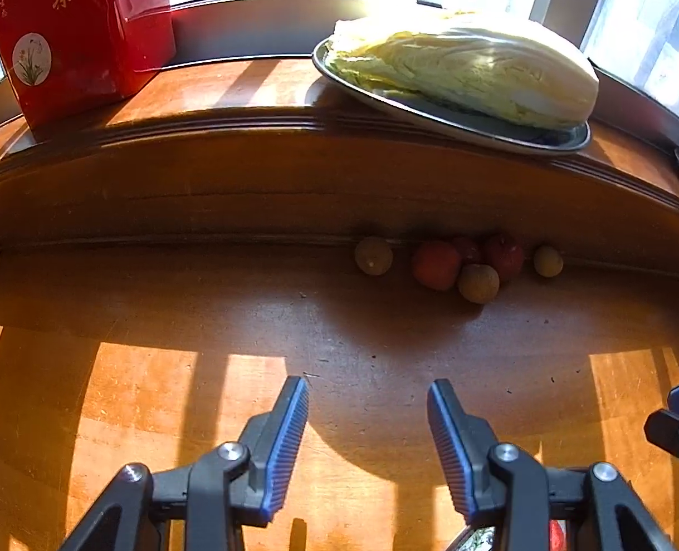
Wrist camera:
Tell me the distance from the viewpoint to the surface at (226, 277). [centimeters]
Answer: Depth: 21.8 cm.
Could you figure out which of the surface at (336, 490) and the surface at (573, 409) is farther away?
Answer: The surface at (573, 409) lies farther out.
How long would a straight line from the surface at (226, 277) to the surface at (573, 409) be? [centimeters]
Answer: About 24.7 cm.
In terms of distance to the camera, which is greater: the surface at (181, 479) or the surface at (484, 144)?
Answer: The surface at (484, 144) is more distant.
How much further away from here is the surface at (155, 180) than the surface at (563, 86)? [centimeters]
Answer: Around 6.4 cm deeper.
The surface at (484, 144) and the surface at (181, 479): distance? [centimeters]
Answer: My estimate is 16.5 cm.
